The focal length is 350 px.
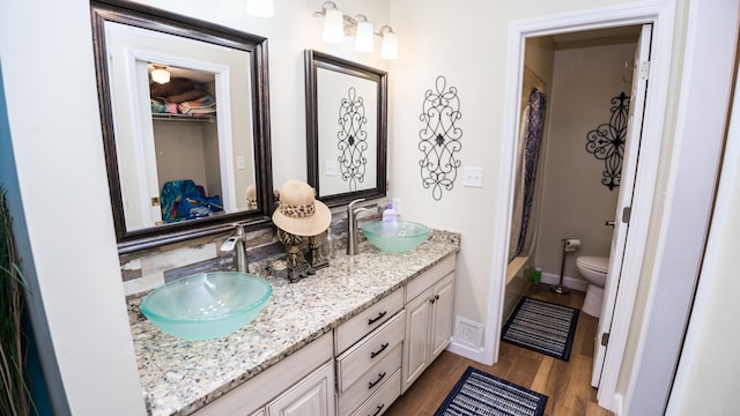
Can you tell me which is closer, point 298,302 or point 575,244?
point 298,302

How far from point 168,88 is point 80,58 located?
76 cm

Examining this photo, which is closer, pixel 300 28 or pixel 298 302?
pixel 298 302

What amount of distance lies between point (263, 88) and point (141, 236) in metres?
0.80

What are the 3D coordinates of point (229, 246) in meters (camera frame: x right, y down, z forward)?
(-0.57, 0.16, 1.40)

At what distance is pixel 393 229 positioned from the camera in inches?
92.9

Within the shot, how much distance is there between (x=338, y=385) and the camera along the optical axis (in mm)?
1401

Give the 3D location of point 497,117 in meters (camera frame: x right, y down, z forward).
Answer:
(0.76, -0.54, 2.06)

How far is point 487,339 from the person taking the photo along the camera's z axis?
2312 millimetres

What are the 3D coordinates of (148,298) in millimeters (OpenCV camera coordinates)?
(-755, 309, 1183)

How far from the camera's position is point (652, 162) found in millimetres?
1682

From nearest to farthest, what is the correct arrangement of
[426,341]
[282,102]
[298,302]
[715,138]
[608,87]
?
1. [715,138]
2. [298,302]
3. [282,102]
4. [426,341]
5. [608,87]

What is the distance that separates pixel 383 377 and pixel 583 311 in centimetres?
232

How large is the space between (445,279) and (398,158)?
0.89 metres

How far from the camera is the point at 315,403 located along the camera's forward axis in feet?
4.25

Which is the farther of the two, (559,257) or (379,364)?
(559,257)

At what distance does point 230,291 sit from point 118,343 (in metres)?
0.74

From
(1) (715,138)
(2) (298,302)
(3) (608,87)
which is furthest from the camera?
(3) (608,87)

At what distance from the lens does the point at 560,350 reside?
252cm

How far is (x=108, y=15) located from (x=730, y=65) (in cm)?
189

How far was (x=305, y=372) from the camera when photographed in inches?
48.5

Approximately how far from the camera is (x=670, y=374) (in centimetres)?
117

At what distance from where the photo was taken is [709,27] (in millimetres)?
1030
